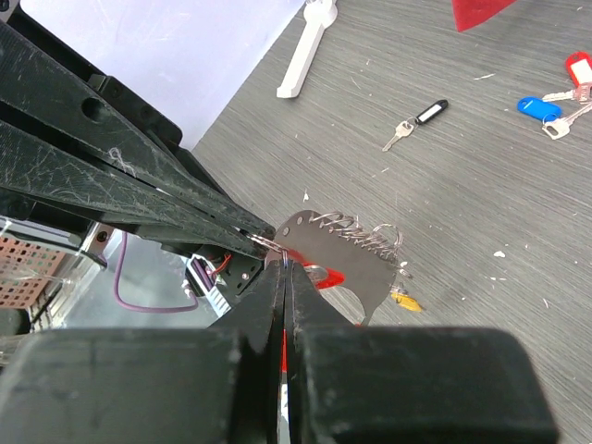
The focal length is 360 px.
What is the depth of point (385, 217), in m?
0.487
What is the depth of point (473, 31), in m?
0.504
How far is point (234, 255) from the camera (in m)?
0.594
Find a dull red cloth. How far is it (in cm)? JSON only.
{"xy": [465, 16], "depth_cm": 37.1}
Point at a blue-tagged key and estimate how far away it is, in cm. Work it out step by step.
Pixel: (533, 106)
Opposite edges: (518, 101), (559, 117)
Apparent span = sqrt((559 - 518)^2 + (117 - 101)^2) = 44 px
Actual span: about 4.8 cm
Depth = focal length * actual span / apparent span = 360 * 4.8 / 44 = 39.3 cm
